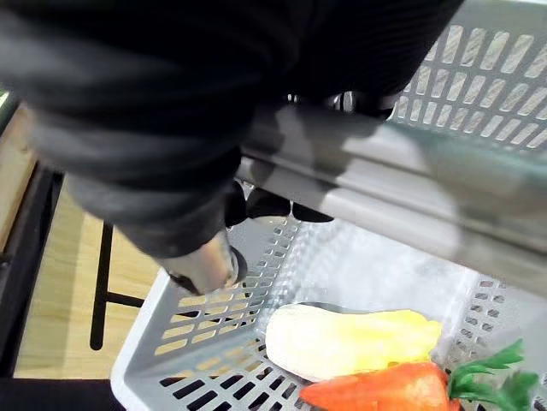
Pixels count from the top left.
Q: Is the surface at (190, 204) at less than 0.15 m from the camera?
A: yes
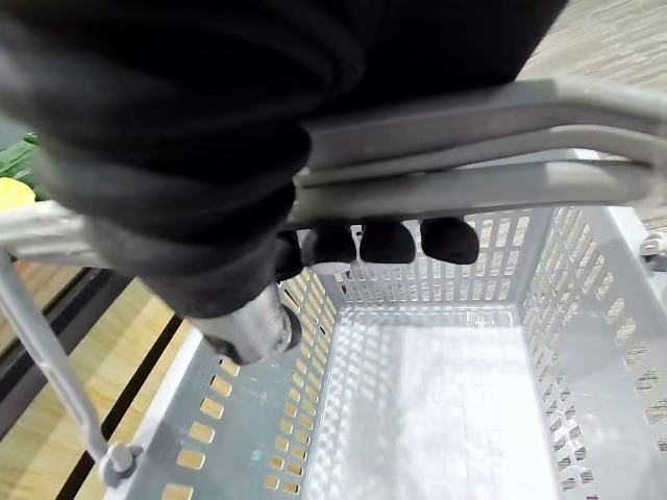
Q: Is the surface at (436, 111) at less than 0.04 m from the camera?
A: no
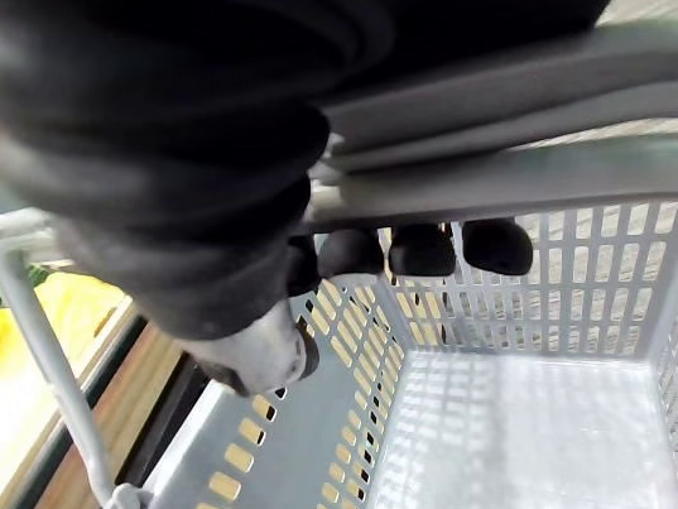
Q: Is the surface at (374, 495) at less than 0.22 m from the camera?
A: no
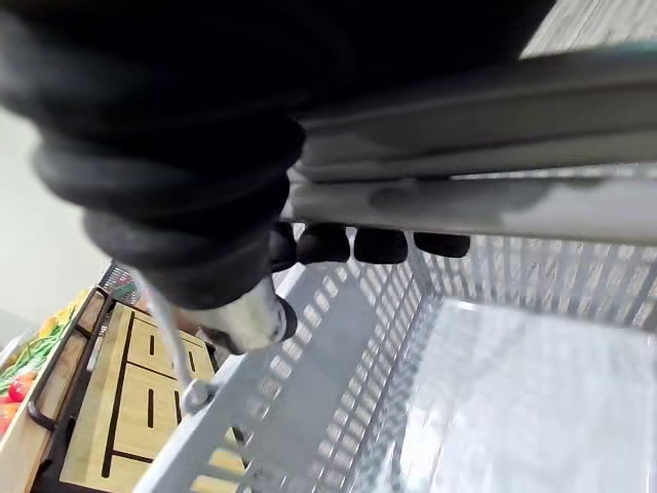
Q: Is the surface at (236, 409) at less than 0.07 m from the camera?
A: no
